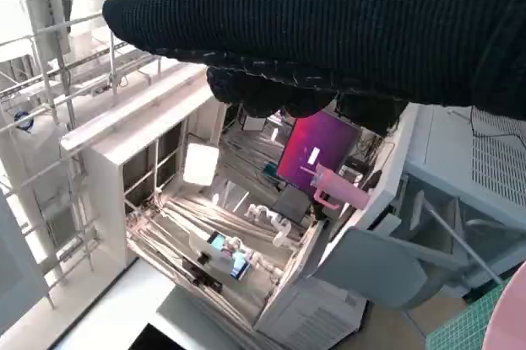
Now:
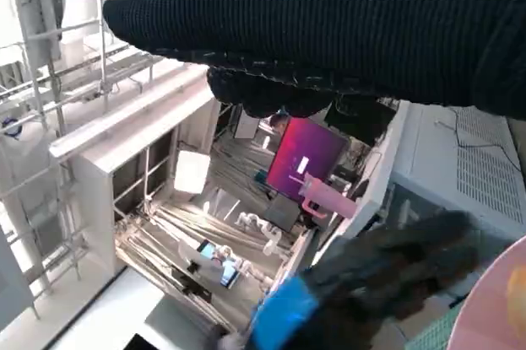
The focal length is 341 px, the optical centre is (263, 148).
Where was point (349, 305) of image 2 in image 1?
moved
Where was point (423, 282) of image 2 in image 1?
moved
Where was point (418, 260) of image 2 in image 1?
moved
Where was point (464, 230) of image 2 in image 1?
moved
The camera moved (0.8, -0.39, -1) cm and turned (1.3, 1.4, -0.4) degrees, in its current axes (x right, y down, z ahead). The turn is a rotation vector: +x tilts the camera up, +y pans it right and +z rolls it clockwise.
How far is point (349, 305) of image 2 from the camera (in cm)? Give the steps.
Same point in image 1: it moved, so can't triangulate
Estimated depth: about 16.8 cm
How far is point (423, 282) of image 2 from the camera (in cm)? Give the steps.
Same point in image 1: it moved, so can't triangulate
Estimated depth: about 17.4 cm
